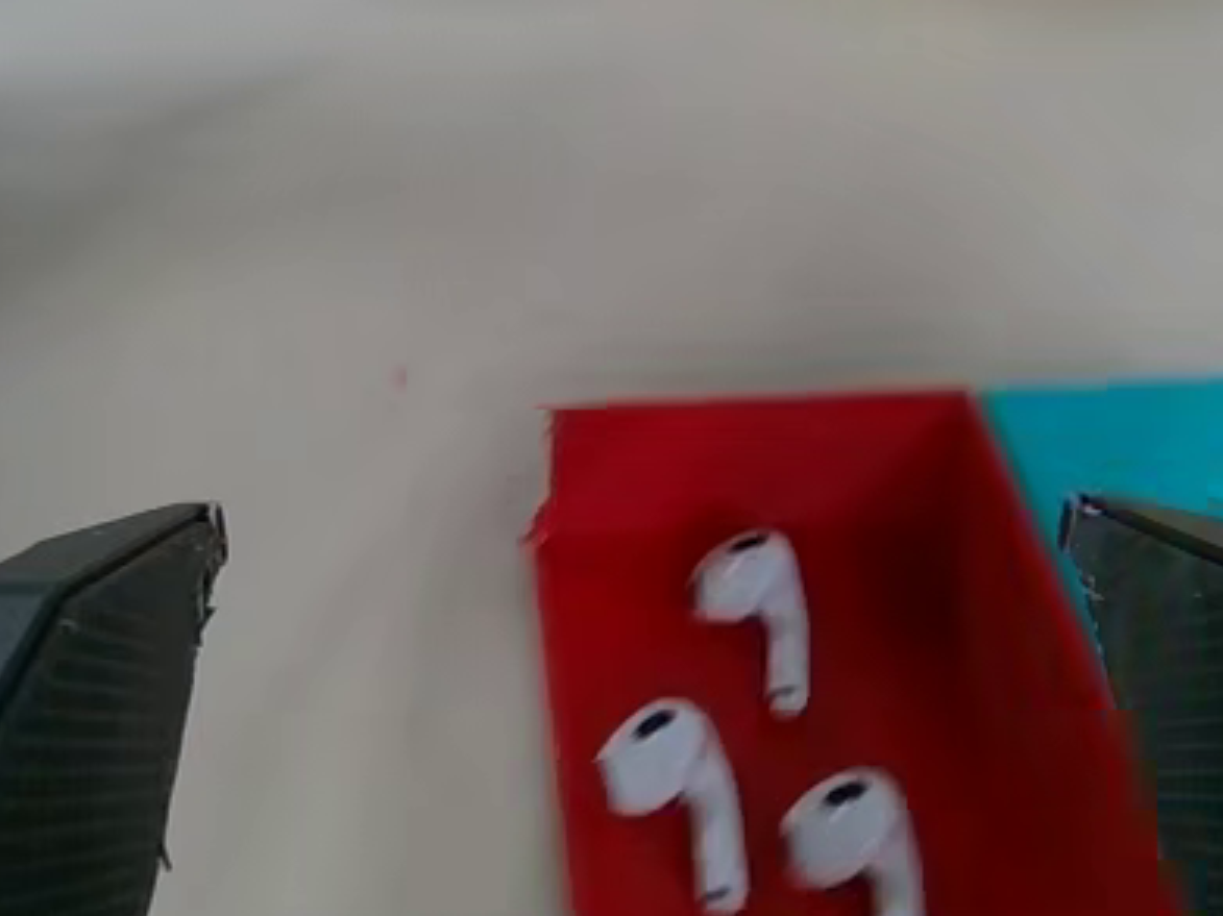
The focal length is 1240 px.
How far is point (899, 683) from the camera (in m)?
0.20
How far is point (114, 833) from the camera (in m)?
0.08
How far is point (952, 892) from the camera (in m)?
0.18
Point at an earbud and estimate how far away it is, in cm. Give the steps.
Location: (664, 754)
Opposite edges: (635, 713), (734, 912)
Size in pixels = √((734 - 635)² + (912 - 713)²) = 222 px
Physical size ≈ 3.1 cm
Distance = focal length × physical size / size in pixels = 1240 × 3.1 / 222 = 17.3 cm
